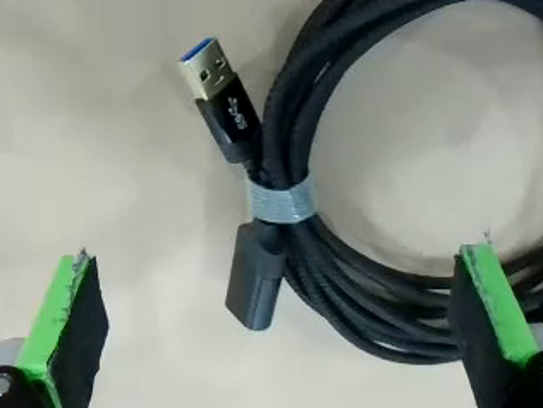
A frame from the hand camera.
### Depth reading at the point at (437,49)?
17.2 cm

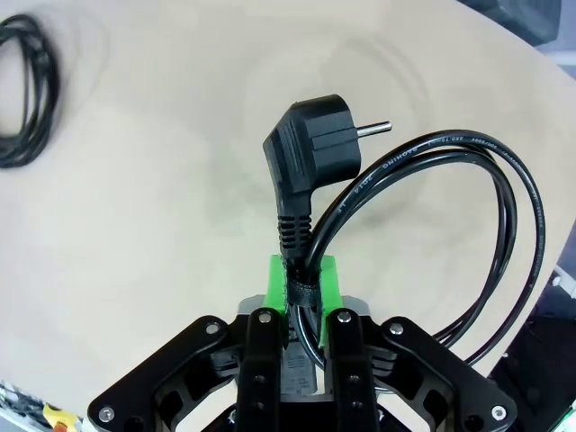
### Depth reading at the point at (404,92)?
21.0 cm

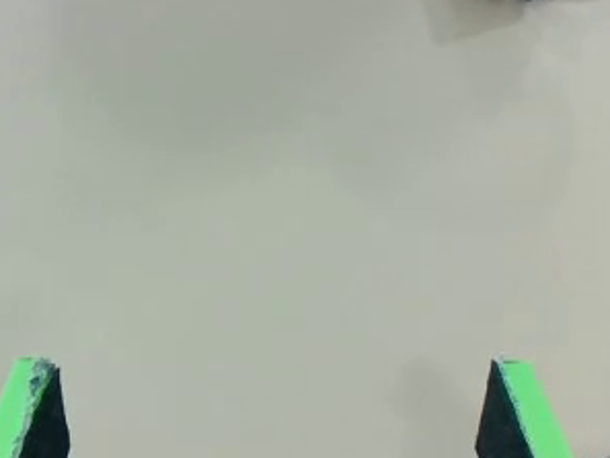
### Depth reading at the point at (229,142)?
31.7 cm

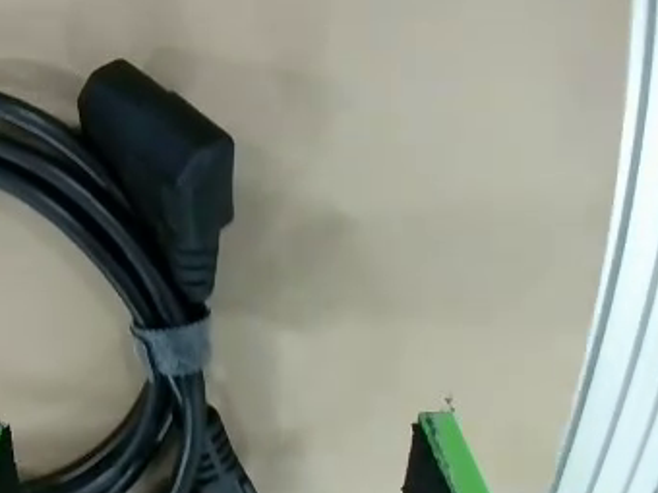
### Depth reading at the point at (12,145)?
15.8 cm

